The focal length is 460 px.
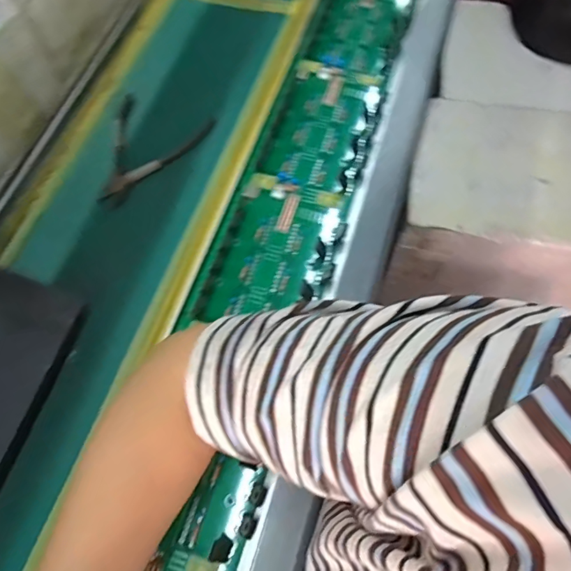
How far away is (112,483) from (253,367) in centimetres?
11.6

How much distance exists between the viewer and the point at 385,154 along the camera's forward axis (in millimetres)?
501

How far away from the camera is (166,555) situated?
353mm

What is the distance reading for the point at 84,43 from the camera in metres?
0.628

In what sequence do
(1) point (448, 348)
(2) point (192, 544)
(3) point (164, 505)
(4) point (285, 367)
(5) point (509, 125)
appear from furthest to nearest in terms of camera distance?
(5) point (509, 125) → (2) point (192, 544) → (3) point (164, 505) → (4) point (285, 367) → (1) point (448, 348)

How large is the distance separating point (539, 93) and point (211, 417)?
854mm

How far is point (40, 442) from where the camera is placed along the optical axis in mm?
377

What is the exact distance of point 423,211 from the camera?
0.724 metres

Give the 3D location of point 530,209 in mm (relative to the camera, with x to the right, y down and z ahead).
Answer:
(395, -123, 733)

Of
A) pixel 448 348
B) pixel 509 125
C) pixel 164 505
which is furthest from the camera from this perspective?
pixel 509 125

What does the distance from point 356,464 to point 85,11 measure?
0.669m

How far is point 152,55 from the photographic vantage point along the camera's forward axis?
0.554m

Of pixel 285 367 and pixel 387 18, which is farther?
pixel 387 18

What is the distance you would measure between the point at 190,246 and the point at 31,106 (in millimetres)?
333

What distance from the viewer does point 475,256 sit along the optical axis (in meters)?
0.768

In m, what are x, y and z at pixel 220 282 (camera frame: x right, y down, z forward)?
(-0.064, -0.003, 0.449)

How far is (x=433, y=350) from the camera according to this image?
0.191 metres

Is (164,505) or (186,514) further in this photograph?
(186,514)

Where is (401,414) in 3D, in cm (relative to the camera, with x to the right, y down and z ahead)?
(4.7, 5.3, 18.7)

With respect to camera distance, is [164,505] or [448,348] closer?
[448,348]

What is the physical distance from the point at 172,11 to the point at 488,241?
0.562m

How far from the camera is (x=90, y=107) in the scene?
53.3cm

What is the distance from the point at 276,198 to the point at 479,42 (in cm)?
63.9
